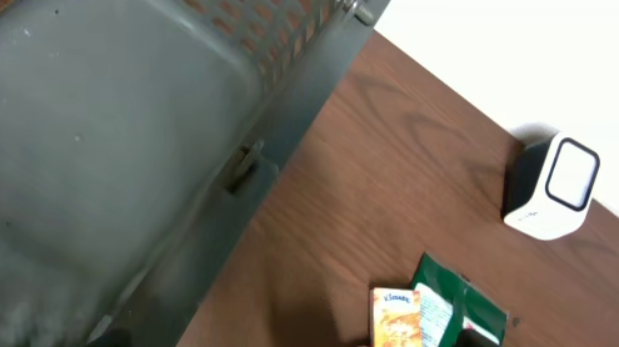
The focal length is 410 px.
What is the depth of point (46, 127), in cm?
36.2
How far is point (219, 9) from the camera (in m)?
0.416
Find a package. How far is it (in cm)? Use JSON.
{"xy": [395, 302], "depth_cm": 42.8}
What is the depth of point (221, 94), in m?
0.434
